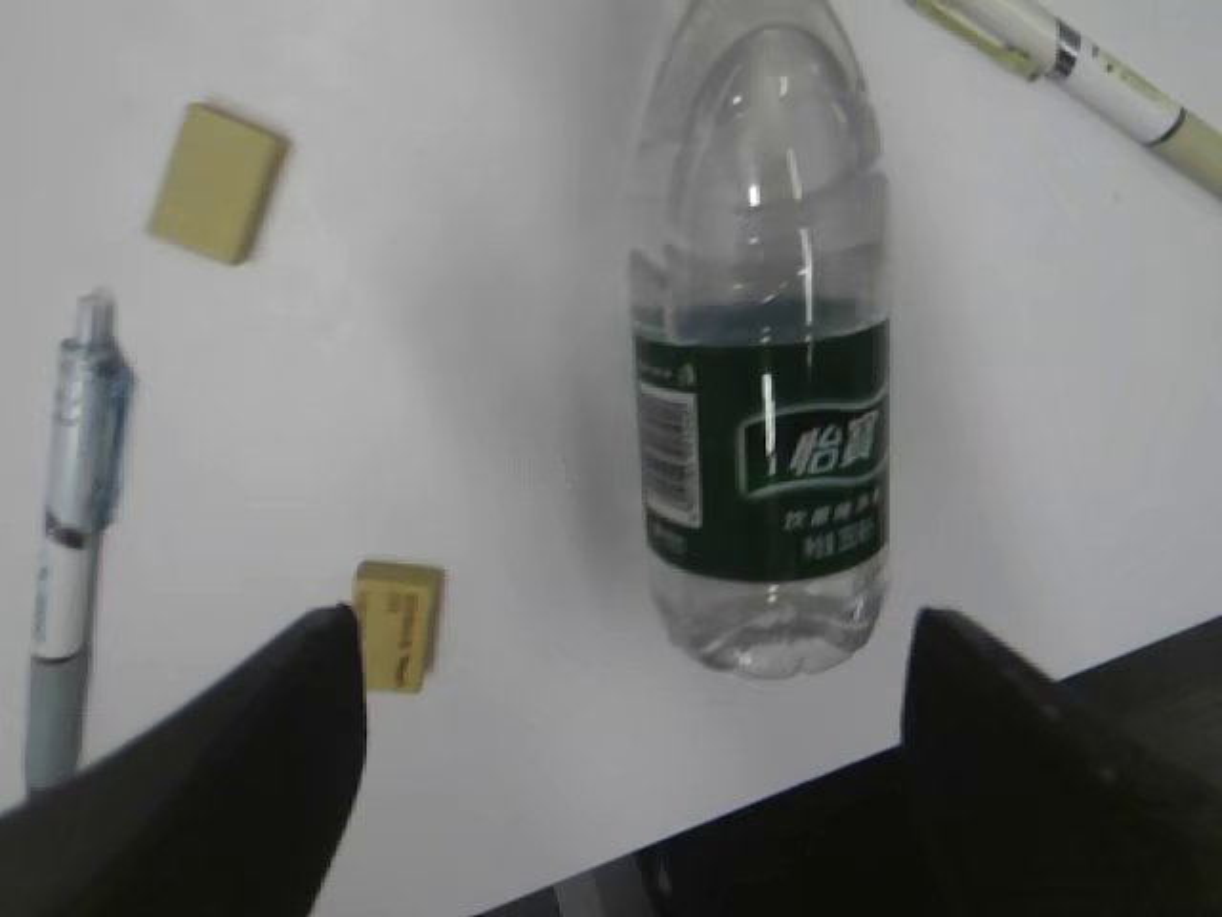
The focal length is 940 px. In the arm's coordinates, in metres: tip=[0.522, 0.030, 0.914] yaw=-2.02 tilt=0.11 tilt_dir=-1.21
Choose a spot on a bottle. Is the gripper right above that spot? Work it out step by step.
Bottle: at (760, 310)
Spot straight below the gripper: (584, 397)
Offset right in the image ≈ 0.035 m
Offset up in the image ≈ 0.031 m
Image right, in the arm's axes = (cos(yaw), sin(yaw)) = (cos(-2.02), sin(-2.02)) = (-0.434, -0.901)
Image up, in the arm's axes = (-sin(yaw), cos(yaw)) = (0.901, -0.434)
Move = offset right * image right + offset up * image up = 0.035 * (-0.434, -0.901) + 0.031 * (0.901, -0.434) = (0.013, -0.045) m
Target = tip + move = (0.522, 0.030) + (0.013, -0.045) = (0.535, -0.015) m
Distance to move = sqrt(0.013^2 + (-0.045)^2) = 0.047 m
Lined up (within 0.02 m)? 0.047 >= 0.02, so no
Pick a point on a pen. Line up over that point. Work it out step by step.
Pen: at (1016, 33)
Spot straight below the gripper: (584, 397)
Offset right in the image ≈ 0.106 m
Offset up in the image ≈ 0.091 m
Image right, in the arm's axes = (cos(yaw), sin(yaw)) = (cos(-2.02), sin(-2.02)) = (-0.434, -0.901)
Image up, in the arm's axes = (-sin(yaw), cos(yaw)) = (0.901, -0.434)
Move = offset right * image right + offset up * image up = 0.106 * (-0.434, -0.901) + 0.091 * (0.901, -0.434) = (0.036, -0.135) m
Target = tip + move = (0.522, 0.030) + (0.036, -0.135) = (0.558, -0.105) m
Distance to move = sqrt(0.036^2 + (-0.135)^2) = 0.140 m
Lined up before moving (within 0.02 m)? 0.140 >= 0.02, so no
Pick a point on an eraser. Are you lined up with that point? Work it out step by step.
Eraser: at (226, 161)
Spot straight below the gripper: (584, 397)
Offset right in the image ≈ -0.082 m
Offset up in the image ≈ 0.059 m
Image right, in the arm's axes = (cos(yaw), sin(yaw)) = (cos(-2.02), sin(-2.02)) = (-0.434, -0.901)
Image up, in the arm's axes = (-sin(yaw), cos(yaw)) = (0.901, -0.434)
Move = offset right * image right + offset up * image up = -0.082 * (-0.434, -0.901) + 0.059 * (0.901, -0.434) = (0.089, 0.048) m
Target = tip + move = (0.522, 0.030) + (0.089, 0.048) = (0.611, 0.078) m
Distance to move = sqrt(0.089^2 + 0.048^2) = 0.101 m
Lined up (within 0.02 m)? 0.101 >= 0.02, so no
